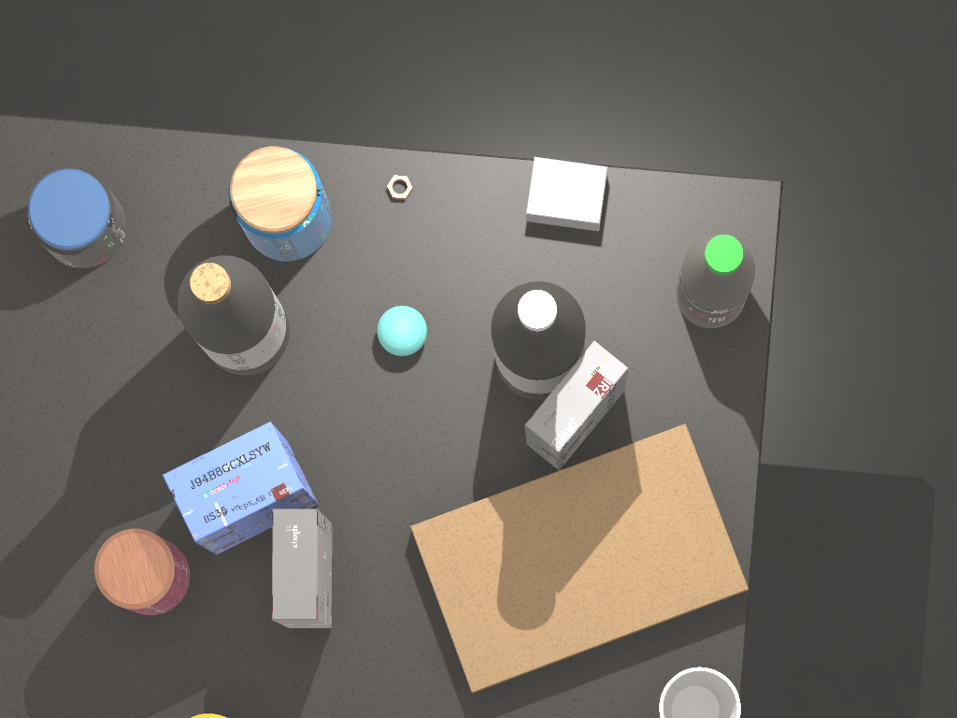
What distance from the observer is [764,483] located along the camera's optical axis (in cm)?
367.5

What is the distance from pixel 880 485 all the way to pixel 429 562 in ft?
3.226

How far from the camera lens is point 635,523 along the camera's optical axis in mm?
2815

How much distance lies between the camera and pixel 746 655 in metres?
3.653

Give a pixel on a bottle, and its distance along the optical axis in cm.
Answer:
[715, 280], 268.7 cm

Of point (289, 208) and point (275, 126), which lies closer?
point (289, 208)

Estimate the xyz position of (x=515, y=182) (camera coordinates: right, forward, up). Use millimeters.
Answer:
(32, 2885, 152)

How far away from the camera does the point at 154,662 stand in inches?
111.94

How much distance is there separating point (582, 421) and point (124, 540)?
0.389 meters

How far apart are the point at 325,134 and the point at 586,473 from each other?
1.010 metres

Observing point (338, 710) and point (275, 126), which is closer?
point (338, 710)

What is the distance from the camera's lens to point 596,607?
2807mm

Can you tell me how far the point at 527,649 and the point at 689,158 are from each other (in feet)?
3.429

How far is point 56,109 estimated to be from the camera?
374.4 centimetres

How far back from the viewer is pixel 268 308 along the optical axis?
2.686m

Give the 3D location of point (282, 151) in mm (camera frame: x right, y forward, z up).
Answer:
(-160, 2739, 170)

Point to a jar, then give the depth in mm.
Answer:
[77, 218], 2790 mm

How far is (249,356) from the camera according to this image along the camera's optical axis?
276.0 centimetres

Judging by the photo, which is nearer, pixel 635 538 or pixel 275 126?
pixel 635 538
